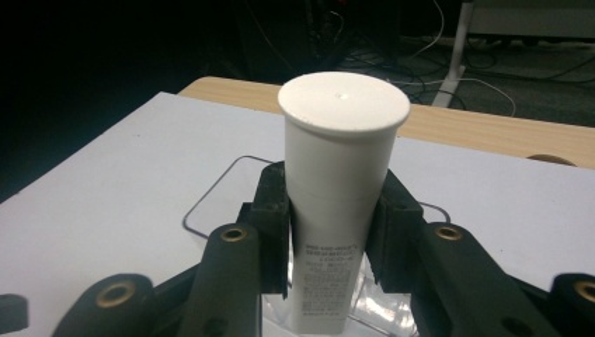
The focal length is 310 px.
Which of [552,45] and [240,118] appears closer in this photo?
[240,118]

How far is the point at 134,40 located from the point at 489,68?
1.561 meters

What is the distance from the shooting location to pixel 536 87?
1.327m

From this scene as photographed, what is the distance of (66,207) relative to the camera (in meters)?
0.343

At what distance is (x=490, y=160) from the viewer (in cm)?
29.0

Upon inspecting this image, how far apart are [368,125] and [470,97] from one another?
1.527 m

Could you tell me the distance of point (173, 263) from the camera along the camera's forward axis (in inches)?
10.56

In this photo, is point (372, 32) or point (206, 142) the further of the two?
point (372, 32)

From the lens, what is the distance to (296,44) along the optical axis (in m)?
1.406

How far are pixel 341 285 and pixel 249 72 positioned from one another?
153.1 centimetres

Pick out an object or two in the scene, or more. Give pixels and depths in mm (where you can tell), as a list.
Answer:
- clear walls [232, 180]
- white capped tube [340, 190]: 73 mm

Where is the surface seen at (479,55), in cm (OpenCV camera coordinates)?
(96.1, -59.3, 159.8)

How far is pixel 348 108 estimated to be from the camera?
0.068m

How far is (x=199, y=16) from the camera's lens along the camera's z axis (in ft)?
4.454

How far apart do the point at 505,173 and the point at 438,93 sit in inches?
48.29

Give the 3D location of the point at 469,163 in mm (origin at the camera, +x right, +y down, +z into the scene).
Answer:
(166, -4, 293)

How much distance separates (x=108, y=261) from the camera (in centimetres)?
28.0

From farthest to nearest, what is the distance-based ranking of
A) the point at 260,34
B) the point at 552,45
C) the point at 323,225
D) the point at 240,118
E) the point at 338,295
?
the point at 552,45
the point at 260,34
the point at 240,118
the point at 338,295
the point at 323,225
